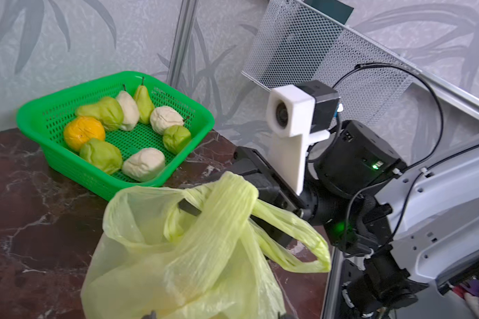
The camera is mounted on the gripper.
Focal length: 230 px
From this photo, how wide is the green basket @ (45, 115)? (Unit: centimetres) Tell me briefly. From the image, the width of the green basket @ (45, 115) is estimated at 27.0 centimeters.
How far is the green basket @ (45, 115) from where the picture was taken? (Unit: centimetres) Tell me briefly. The range from the camera to the green basket @ (45, 115) is 42.2 centimeters.
